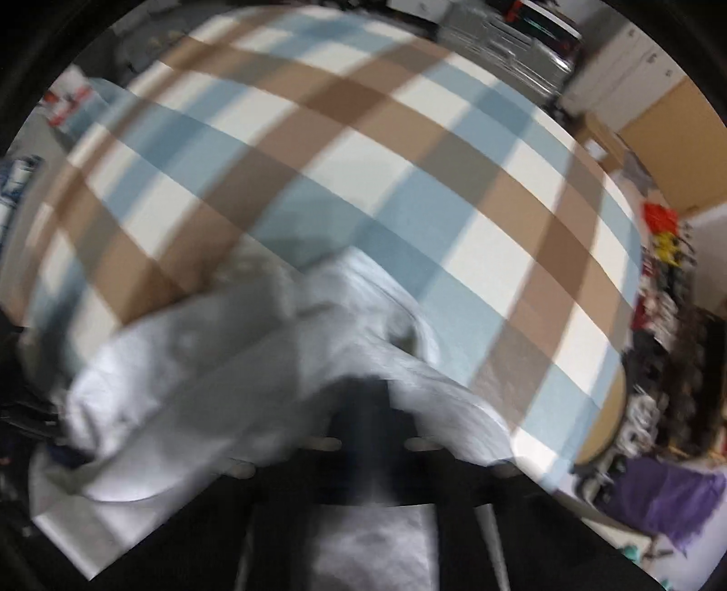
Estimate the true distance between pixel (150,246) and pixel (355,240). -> The distance is about 6.5 in.
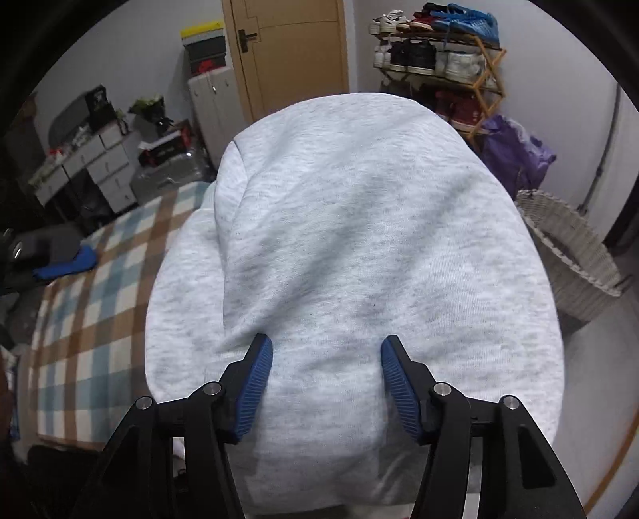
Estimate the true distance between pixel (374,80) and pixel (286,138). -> The distance is about 73.0 in.
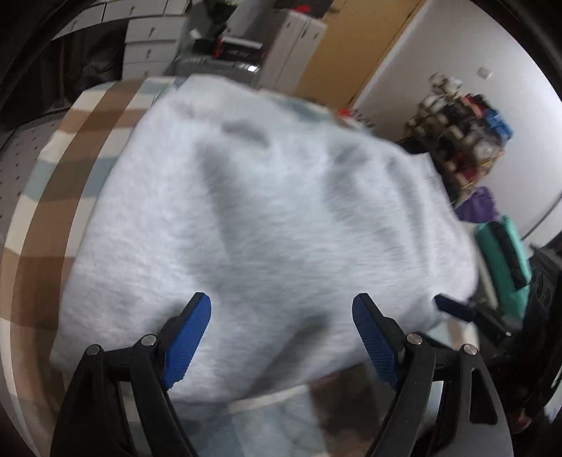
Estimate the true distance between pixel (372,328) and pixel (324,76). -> The distance is about 85.0 in.
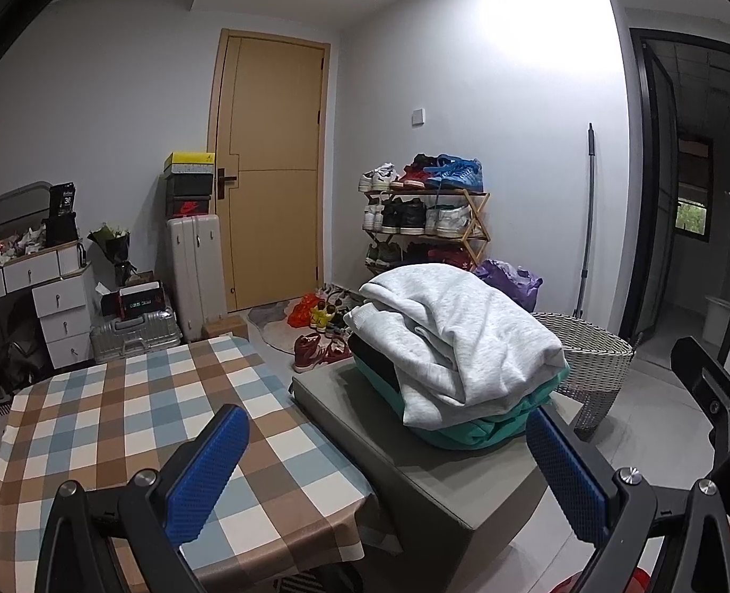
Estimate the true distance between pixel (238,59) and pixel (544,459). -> The distance is about 100.2 in.
